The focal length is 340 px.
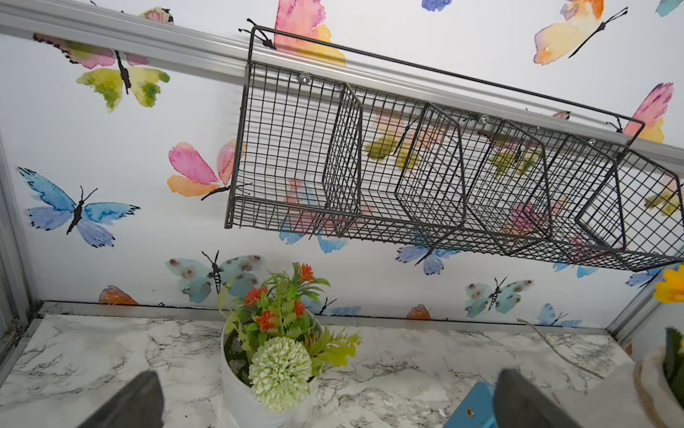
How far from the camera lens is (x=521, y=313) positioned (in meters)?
0.77

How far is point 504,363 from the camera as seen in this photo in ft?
2.19

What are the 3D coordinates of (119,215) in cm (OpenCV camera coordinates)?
(-31.5, 0.2, 45.7)

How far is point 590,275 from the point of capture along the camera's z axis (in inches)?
29.46

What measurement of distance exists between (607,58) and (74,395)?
2.666 feet

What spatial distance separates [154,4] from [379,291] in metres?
0.54

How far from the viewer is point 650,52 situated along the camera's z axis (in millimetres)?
482

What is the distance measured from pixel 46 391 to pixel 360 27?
1.843 ft

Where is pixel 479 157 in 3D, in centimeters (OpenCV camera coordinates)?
(20.2, -7.9, 50.8)

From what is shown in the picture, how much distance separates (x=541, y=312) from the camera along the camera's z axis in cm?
78.5

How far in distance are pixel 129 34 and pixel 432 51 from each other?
344mm

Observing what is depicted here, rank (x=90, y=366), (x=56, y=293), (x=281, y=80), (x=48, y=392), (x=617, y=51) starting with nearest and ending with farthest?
(x=281, y=80) < (x=48, y=392) < (x=90, y=366) < (x=617, y=51) < (x=56, y=293)

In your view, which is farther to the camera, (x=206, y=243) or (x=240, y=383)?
(x=206, y=243)

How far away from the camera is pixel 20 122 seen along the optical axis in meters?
0.37

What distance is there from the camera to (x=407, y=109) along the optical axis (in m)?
0.43

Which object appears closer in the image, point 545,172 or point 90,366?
point 90,366

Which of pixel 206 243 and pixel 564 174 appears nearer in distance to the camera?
pixel 206 243

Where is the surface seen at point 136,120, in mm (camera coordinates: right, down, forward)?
(-253, -108, 392)

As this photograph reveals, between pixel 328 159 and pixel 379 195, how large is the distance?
105 mm

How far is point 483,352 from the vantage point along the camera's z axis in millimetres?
673

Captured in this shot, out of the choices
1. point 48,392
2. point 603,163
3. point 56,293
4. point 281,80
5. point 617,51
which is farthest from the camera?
point 603,163

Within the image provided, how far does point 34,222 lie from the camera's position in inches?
17.14

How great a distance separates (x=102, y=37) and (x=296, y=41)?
19.8cm
